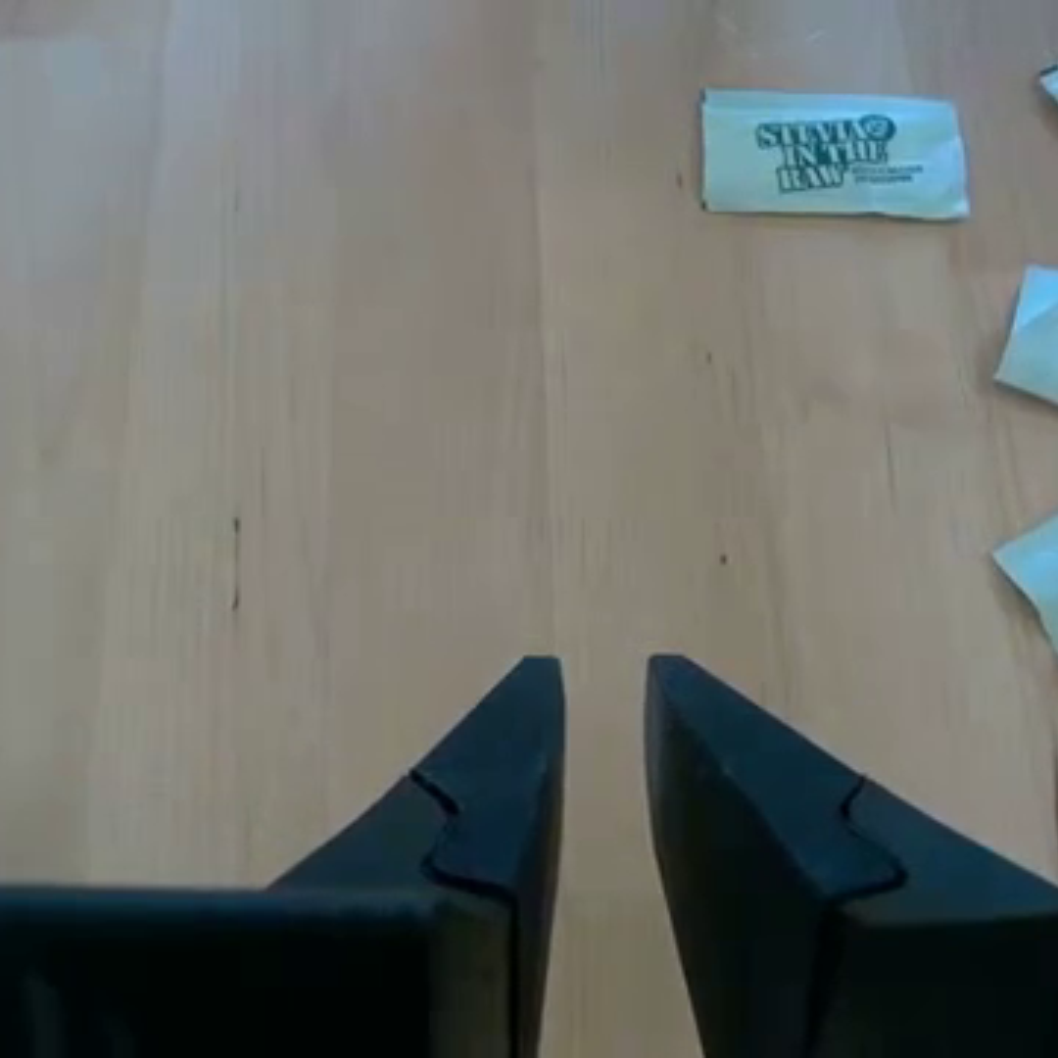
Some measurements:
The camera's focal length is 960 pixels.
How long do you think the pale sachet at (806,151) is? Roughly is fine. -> 63 mm.
